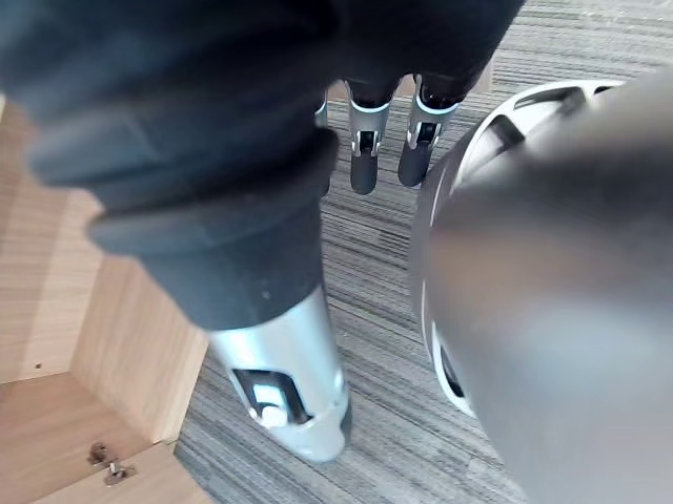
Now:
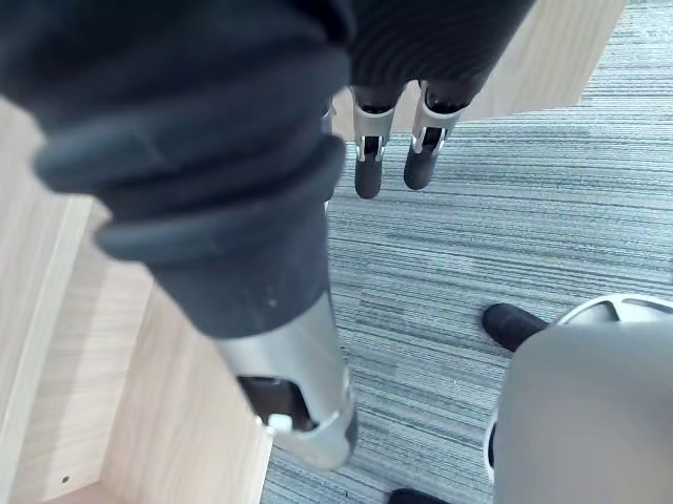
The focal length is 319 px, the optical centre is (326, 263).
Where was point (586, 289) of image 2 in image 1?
hidden
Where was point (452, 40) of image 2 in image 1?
on the gripper
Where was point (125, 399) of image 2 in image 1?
[90, 311]
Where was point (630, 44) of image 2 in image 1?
[571, 28]
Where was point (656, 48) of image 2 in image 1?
[596, 37]
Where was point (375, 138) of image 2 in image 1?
on the gripper
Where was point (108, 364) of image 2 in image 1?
[74, 281]
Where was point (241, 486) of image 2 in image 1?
[169, 389]
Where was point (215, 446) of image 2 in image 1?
[151, 357]
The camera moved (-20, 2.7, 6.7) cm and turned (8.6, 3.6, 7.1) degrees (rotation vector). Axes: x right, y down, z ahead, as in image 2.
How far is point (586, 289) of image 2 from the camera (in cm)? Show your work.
Match in image 1: hidden, so can't triangulate
Depth ≈ 50.7 cm
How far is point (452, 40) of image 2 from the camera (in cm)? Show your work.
Match in image 1: it moves with the camera, so can't triangulate
Depth ≈ 6.8 cm
